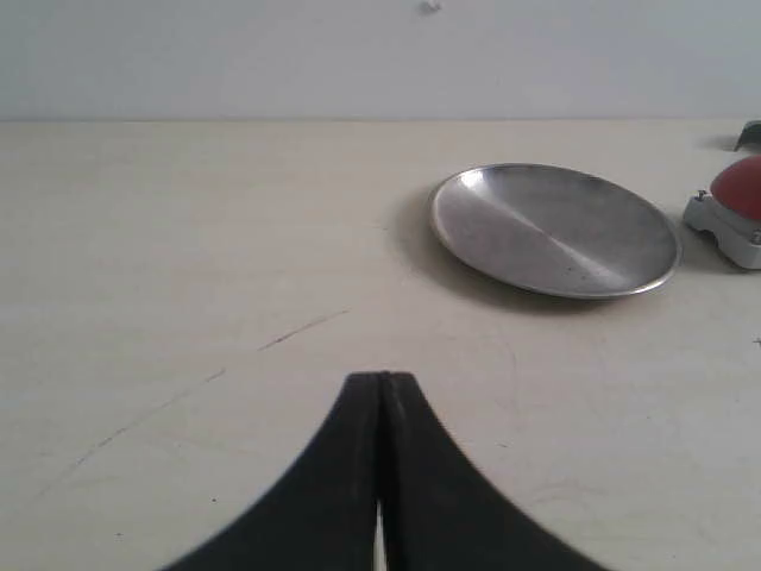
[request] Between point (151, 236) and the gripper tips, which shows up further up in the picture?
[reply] point (151, 236)
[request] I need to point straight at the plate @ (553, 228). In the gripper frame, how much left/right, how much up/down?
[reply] 14.6 centimeters to the right, 7.8 centimeters down
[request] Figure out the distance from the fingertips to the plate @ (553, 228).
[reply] 40.7 centimeters
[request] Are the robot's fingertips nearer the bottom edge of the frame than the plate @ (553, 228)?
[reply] yes
